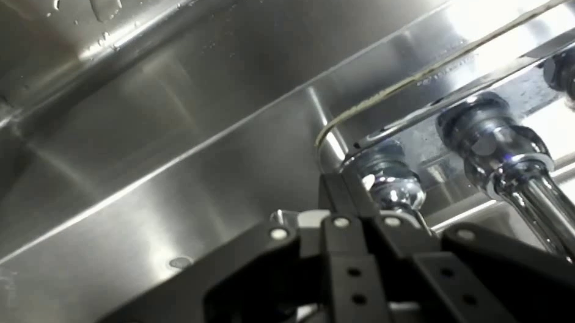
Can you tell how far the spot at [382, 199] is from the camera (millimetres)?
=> Roughly 193 mm from the viewpoint.
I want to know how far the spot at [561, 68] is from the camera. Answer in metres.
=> I'd estimate 0.195 m.
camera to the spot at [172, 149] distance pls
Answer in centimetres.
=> The depth is 21.7 cm.
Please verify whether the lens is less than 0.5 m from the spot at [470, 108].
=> Yes
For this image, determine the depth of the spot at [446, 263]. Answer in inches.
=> About 4.1 in from the camera.
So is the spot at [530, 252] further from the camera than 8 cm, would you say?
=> Yes
